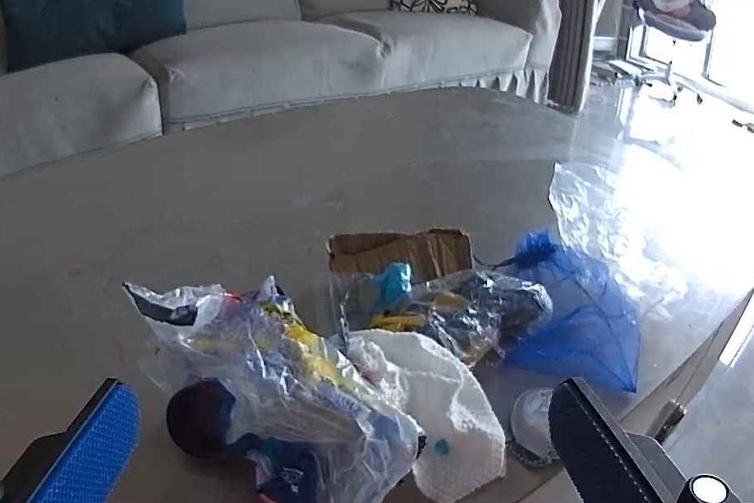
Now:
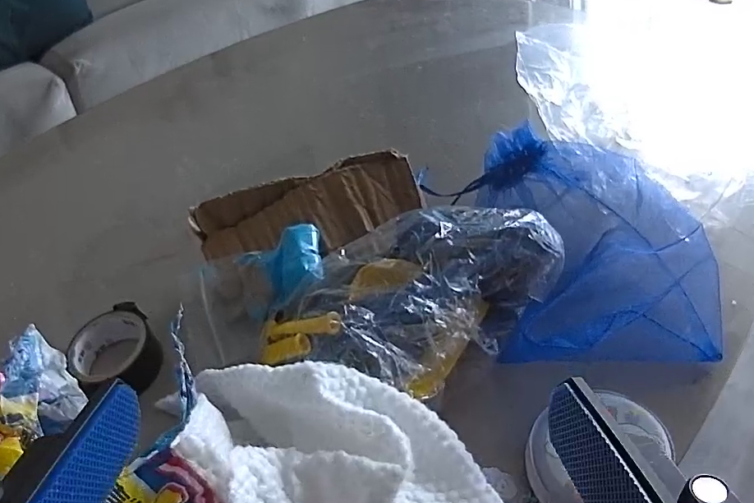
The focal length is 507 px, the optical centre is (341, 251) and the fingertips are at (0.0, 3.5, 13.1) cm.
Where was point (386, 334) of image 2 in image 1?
[450, 331]
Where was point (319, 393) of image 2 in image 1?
[420, 346]
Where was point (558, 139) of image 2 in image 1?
[566, 244]
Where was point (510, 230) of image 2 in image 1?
[524, 291]
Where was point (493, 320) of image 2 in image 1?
[504, 341]
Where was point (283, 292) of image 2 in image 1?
[386, 300]
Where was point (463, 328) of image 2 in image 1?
[490, 337]
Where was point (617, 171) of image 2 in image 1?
[598, 272]
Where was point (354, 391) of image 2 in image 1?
[436, 350]
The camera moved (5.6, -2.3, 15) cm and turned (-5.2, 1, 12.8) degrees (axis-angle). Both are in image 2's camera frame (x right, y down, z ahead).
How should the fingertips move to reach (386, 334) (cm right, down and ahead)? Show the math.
Match in image 1: (450, 331)
Lens distortion: small
With the camera's turn undone = (450, 331) rotated by (5.2, -1, -12.8) degrees = (450, 260)
Shift in y = 260 − 334 = -74 px
Pixels from centre = 260 − 251 = 9 px
Depth = (focal length × move down − pixels from centre × move ahead) ÷ shift = (507 × (-2.3) − 9 × 15) ÷ (-74) = (-1166.1 − 135) ÷ (-74) = -1301.1 ÷ (-74) = 17.6 cm
Right of the camera = (x − centre x) × depth ÷ focal length = (386 − 341) × 17.6 ÷ 507 = 1.6 cm
Down from the camera = (y − centre y) × depth ÷ focal length = (334 − 251) × 17.6 ÷ 507 = 2.9 cm
Offset = (right, down, depth) − fingertips = (1.6, 2.9, 17.6) − (0.0, 3.5, 13.1) = (1.6, -0.6, 4.5) cm
Between the fingers? no
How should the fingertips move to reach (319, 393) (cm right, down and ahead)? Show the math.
Match in image 1: (420, 346)
Lens distortion: small
With the camera's turn undone = (420, 346) rotated by (5.2, -1, -12.8) degrees = (424, 281)
Shift in y = 281 − 393 = -112 px
Pixels from centre = 281 − 251 = 30 px
Depth = (focal length × move down − pixels from centre × move ahead) ÷ shift = (507 × (-2.3) − 30 × 15) ÷ (-112) = (-1166.1 − 450) ÷ (-112) = -1616.1 ÷ (-112) = 14.4 cm
Right of the camera ≈ -0.7 cm
Down from the camera ≈ 4.2 cm
Offset = (right, down, depth) − fingertips = (-0.7, 4.2, 14.4) − (0.0, 3.5, 13.1) = (-0.7, 0.7, 1.3) cm
Between the fingers? maybe
